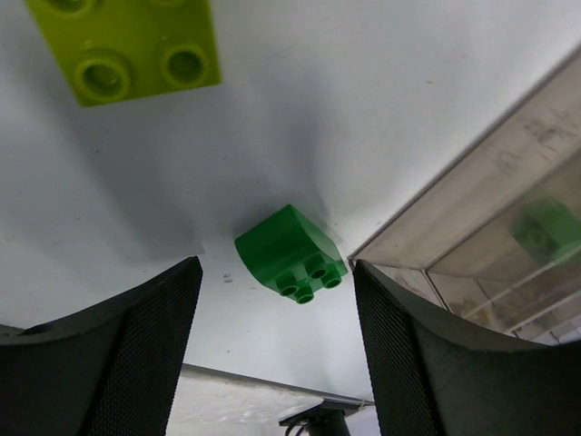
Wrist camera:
How much space is there between your fingertips and the dark green lego at pixel (290,263)?
about 0.7 centimeters
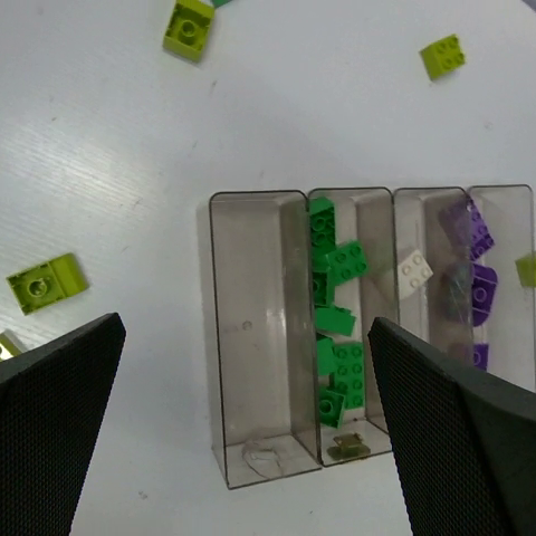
How much space is there between your fingertips and the white lego at pixel (417,271)?
about 31.6 centimeters
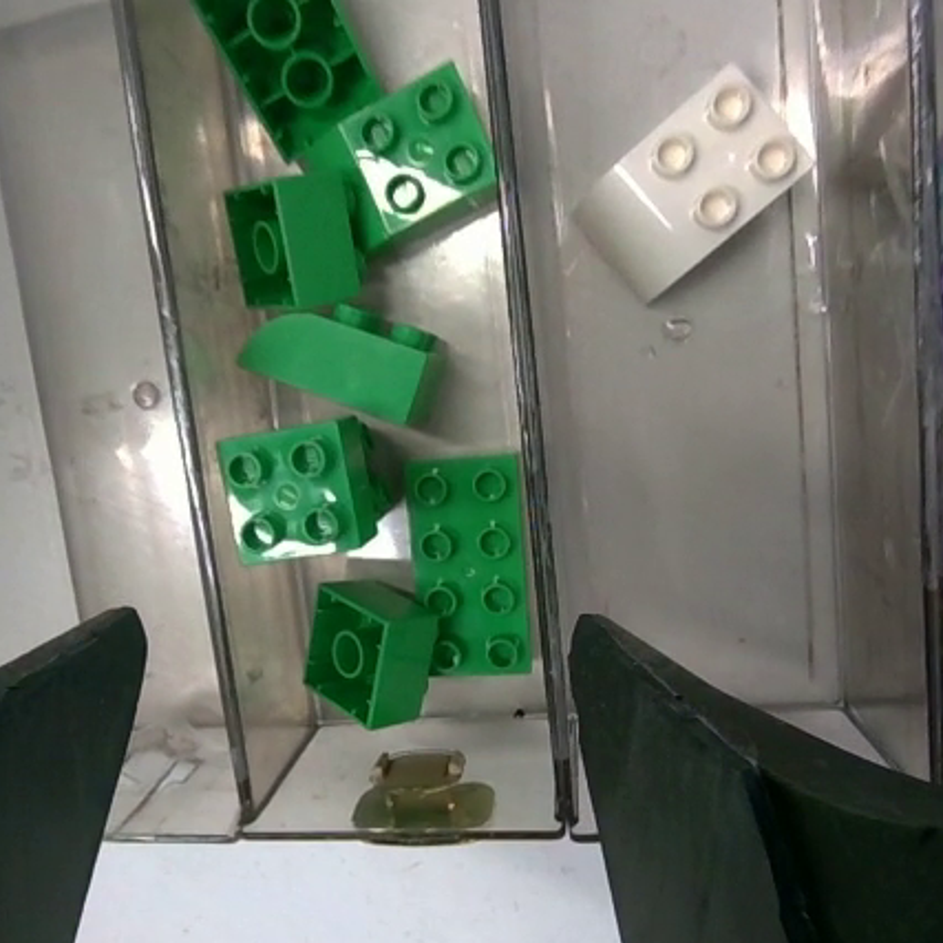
How much space is there between your fingertips and the white brick at pixel (687,179)?
about 13.9 centimeters
